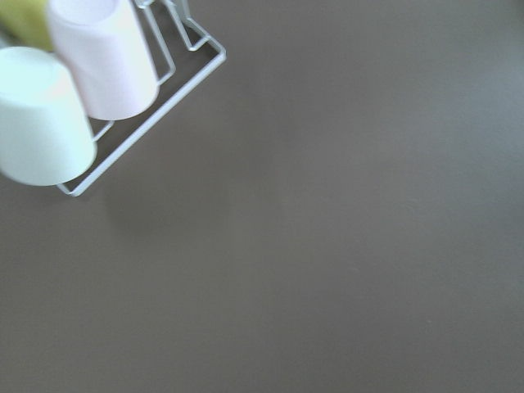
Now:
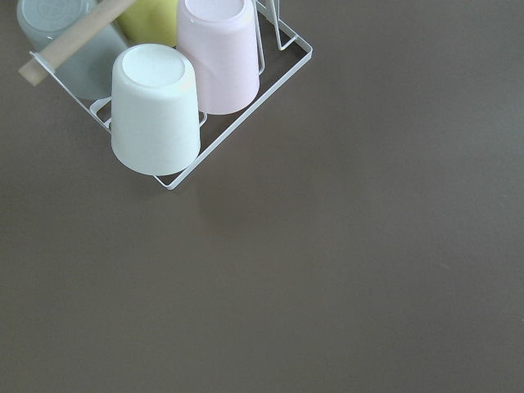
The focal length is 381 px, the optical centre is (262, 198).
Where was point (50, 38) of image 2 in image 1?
out of view
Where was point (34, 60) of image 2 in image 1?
out of view
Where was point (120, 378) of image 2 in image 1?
out of view
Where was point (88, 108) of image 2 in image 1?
out of view
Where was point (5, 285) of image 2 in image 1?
out of view
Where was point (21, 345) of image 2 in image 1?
out of view
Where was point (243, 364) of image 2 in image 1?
out of view
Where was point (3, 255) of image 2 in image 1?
out of view
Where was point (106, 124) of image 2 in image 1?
out of view
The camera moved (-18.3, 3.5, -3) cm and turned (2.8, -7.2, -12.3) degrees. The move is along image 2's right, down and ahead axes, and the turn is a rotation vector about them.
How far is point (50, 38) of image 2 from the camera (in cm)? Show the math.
Match in image 1: out of view, so can't triangulate
Estimated depth ≈ 25.9 cm
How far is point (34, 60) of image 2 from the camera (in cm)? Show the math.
Match in image 1: out of view, so can't triangulate
Estimated depth ≈ 23.6 cm
